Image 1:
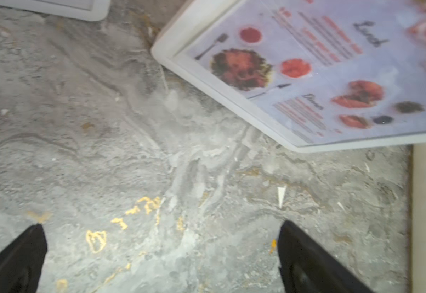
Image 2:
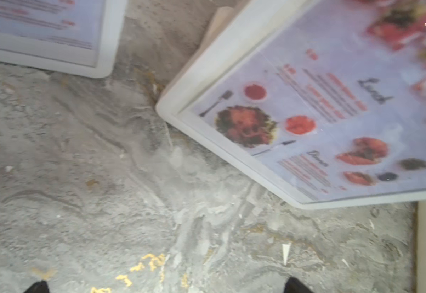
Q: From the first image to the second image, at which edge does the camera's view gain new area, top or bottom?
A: top
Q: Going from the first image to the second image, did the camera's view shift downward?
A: no
